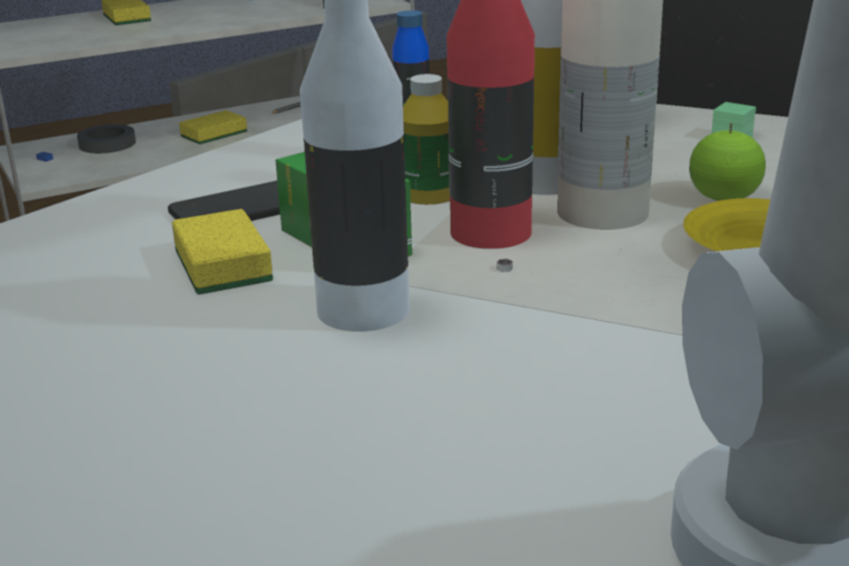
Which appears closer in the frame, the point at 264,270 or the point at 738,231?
the point at 264,270

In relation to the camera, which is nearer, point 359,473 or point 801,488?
point 801,488

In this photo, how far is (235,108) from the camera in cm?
244.5

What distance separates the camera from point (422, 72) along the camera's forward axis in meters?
1.32

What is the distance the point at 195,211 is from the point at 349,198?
1.022 feet

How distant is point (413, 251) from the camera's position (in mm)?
1022

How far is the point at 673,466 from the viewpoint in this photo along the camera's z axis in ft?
2.35

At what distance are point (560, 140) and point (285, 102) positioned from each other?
150.8cm

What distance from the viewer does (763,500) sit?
23.34 inches

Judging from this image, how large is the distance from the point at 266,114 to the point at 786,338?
1976mm

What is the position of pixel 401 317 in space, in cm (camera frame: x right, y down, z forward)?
(-1.9, 2.7, 90.2)

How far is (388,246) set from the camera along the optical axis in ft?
2.84

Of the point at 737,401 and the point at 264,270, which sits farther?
the point at 264,270

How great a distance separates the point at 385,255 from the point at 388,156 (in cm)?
7.8

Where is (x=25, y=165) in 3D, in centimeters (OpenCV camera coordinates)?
(-75.8, -22.3, 214.7)

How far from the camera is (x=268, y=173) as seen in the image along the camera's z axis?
1.22m

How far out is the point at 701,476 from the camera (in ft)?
2.12
